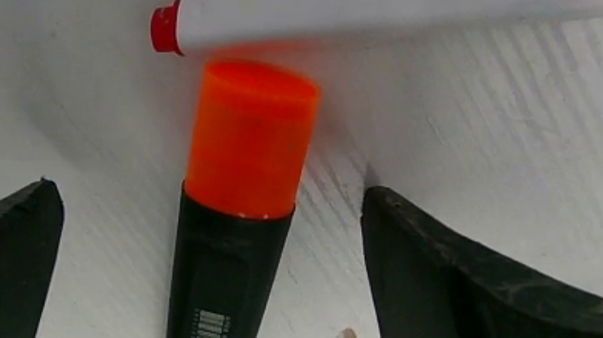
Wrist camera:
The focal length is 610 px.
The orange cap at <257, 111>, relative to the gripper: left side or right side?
right
